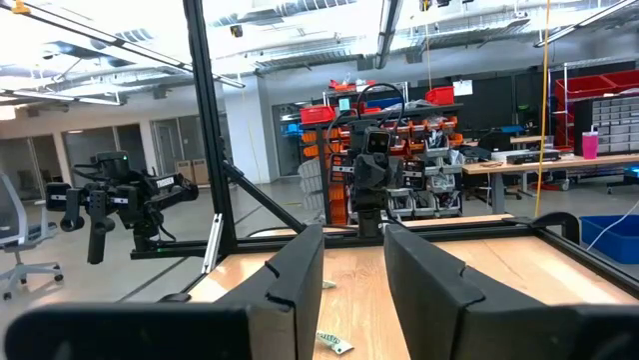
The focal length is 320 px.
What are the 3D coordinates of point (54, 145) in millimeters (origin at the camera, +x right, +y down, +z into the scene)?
(-4110, -561, 4935)

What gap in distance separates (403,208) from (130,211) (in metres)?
1.855

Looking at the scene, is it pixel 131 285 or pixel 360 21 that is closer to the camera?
pixel 131 285

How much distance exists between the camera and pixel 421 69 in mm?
4986

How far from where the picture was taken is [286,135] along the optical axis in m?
5.437

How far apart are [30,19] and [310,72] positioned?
3.453m

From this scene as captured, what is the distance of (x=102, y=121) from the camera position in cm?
503.2

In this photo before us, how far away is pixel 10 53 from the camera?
388.1cm

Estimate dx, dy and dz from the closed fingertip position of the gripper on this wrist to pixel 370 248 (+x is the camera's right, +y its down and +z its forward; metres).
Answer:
(0.106, 0.136, 0.641)

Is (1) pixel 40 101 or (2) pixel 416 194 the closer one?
(2) pixel 416 194

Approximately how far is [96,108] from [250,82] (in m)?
2.420

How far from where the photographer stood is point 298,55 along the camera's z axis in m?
4.993

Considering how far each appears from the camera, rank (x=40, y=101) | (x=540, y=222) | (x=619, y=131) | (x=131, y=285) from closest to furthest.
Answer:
(x=540, y=222) < (x=619, y=131) < (x=131, y=285) < (x=40, y=101)

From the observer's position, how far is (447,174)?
2.196m

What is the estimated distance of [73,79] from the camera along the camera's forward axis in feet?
15.209

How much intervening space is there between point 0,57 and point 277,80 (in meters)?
3.507

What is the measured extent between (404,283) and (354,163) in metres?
0.555

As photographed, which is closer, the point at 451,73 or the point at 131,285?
the point at 131,285

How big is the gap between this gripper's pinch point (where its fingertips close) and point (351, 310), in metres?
0.431

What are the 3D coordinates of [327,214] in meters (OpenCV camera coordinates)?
(0.060, 0.268, 2.671)

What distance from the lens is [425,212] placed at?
2.310 meters

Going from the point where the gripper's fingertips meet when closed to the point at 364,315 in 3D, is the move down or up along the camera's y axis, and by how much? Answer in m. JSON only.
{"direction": "down", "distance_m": 0.180}

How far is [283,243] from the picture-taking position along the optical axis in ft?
2.627

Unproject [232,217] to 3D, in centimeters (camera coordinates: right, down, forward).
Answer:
(-22.1, 8.9, 80.8)

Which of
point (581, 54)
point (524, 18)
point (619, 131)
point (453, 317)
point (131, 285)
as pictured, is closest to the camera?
point (453, 317)

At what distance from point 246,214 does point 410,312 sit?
13.113 feet

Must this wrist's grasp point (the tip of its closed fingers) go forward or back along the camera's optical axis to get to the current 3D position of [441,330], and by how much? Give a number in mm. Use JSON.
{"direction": "back", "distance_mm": 43}
